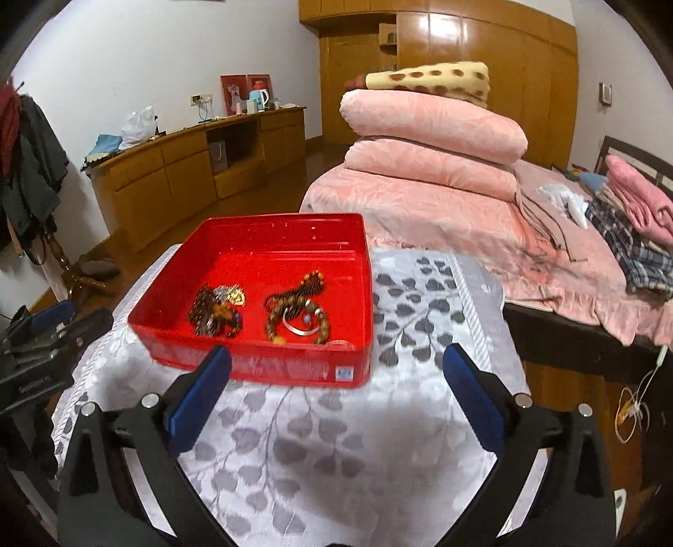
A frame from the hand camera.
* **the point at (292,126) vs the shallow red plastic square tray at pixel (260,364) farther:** The point at (292,126).
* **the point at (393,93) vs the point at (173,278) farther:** The point at (393,93).
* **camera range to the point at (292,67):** 96.1 in.
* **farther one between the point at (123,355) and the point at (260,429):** The point at (123,355).
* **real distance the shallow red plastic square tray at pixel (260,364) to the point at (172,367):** 4.8 in.
